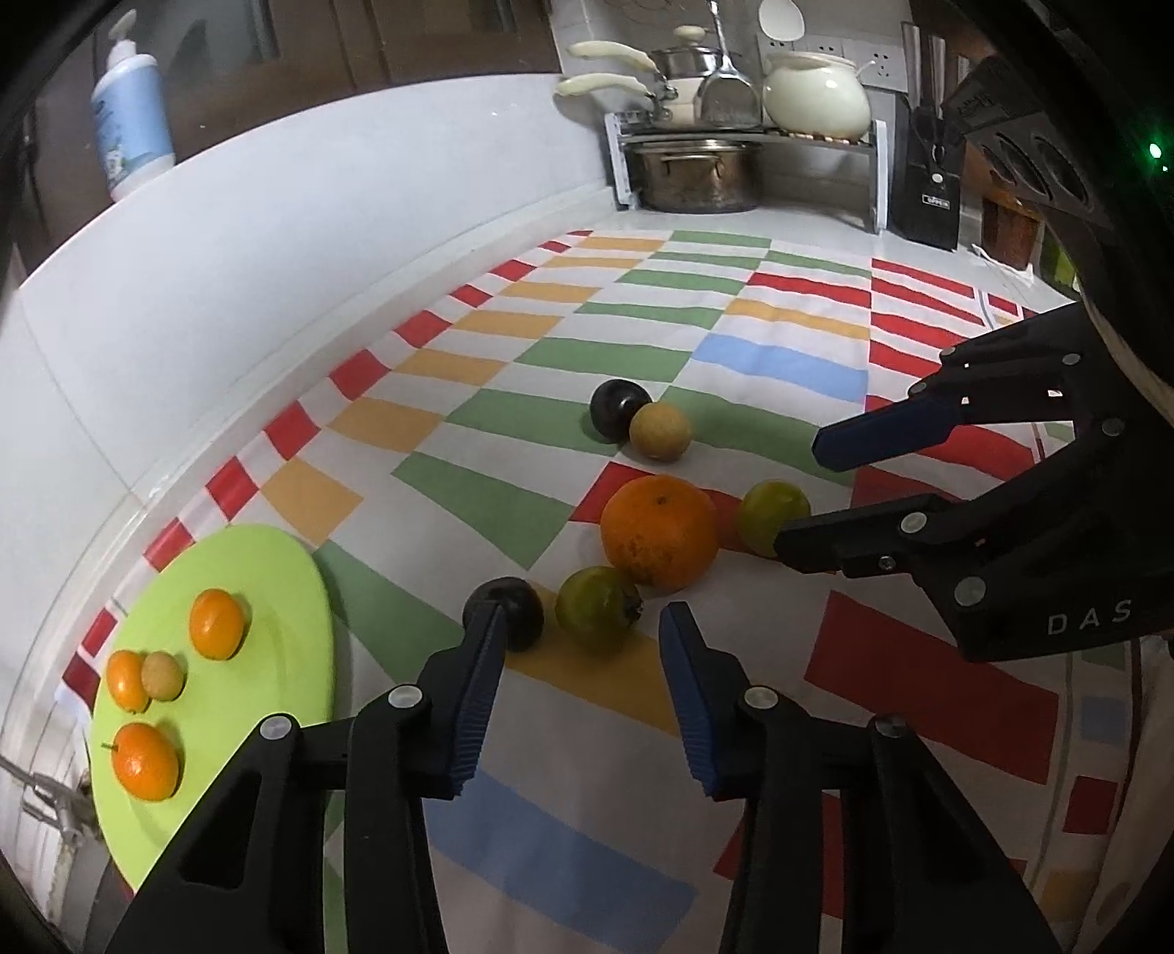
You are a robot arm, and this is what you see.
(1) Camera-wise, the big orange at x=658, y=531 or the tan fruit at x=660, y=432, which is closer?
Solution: the big orange
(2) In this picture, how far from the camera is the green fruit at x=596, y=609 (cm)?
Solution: 14 cm
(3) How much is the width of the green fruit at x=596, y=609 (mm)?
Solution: 26 mm
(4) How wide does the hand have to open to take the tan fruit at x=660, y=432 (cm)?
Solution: 3 cm
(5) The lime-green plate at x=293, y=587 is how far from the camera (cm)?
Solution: 17 cm
